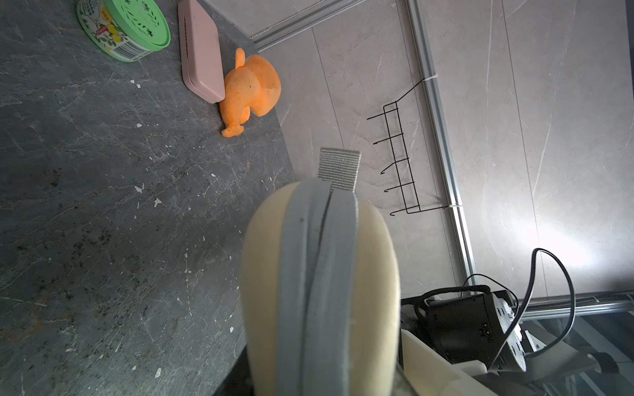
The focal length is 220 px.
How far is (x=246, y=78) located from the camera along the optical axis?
44.2 cm

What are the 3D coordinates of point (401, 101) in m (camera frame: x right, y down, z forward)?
(0.265, -0.257, 0.691)

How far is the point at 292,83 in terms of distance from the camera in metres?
0.757

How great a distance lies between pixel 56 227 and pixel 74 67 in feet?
0.493

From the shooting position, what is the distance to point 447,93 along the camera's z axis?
658mm

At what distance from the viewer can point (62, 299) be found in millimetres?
175

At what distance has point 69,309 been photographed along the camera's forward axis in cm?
17.8

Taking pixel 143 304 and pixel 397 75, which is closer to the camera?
pixel 143 304

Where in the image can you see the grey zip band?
(319, 274)

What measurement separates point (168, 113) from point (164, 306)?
23.8 cm

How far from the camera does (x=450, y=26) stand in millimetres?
626

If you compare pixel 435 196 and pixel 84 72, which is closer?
pixel 84 72

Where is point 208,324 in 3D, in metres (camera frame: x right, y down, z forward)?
(-0.144, 0.170, 0.297)

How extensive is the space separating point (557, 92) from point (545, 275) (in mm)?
504

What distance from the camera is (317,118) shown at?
29.93 inches

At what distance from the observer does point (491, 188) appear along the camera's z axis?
678 millimetres

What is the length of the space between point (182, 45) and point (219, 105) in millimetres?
101

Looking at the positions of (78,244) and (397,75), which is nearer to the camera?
(78,244)
